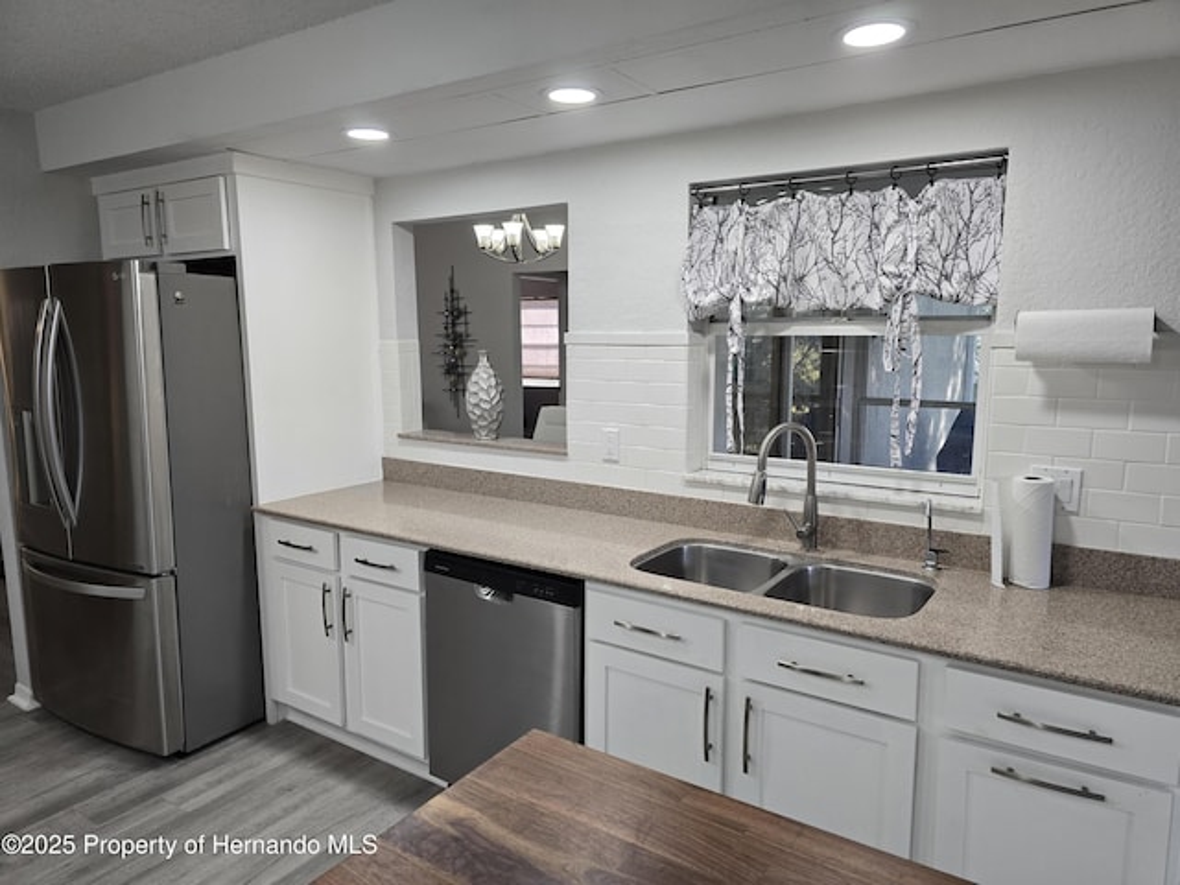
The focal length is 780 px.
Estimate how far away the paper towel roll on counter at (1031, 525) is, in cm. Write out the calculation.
Opposite edges: (1030, 475), (1030, 589)
True size: about 29.3 cm
Apparent size = 589 - 475 = 114 px
Distance = focal length * true size / apparent size = 780 * 29.3 / 114 = 200.5 cm
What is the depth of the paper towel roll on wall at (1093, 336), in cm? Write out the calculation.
Opposite edges: (1014, 336), (1155, 336)
True size: about 33.9 cm
Apparent size = 1155 - 1014 = 141 px
Distance = focal length * true size / apparent size = 780 * 33.9 / 141 = 187.5 cm
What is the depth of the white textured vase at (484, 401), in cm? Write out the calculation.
Opposite edges: (484, 350), (483, 441)
True size: about 37.9 cm
Apparent size = sqrt((484 - 483)^2 + (441 - 350)^2) = 91 px
Distance = focal length * true size / apparent size = 780 * 37.9 / 91 = 324.9 cm
